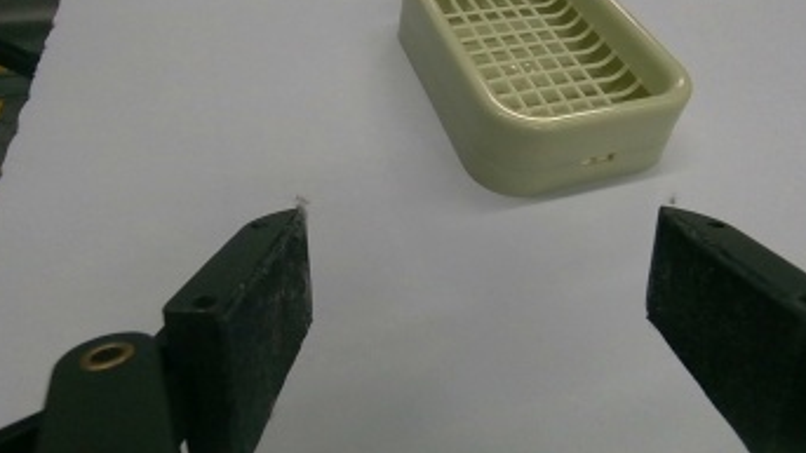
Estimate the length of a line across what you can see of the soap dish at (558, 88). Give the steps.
Actual size: about 9.0 cm
Opposite edges: (438, 110), (626, 14)
Size in pixels = sqrt((626 - 438)^2 + (110 - 14)^2) = 211 px
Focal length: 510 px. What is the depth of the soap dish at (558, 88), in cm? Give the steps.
Distance = focal length * actual size / size in pixels = 510 * 9.0 / 211 = 21.8 cm
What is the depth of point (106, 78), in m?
0.21
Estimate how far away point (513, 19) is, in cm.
23.2
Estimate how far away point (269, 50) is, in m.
0.23
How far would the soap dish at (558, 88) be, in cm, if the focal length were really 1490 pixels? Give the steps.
Distance = focal length * actual size / size in pixels = 1490 * 9.0 / 211 = 63.6 cm
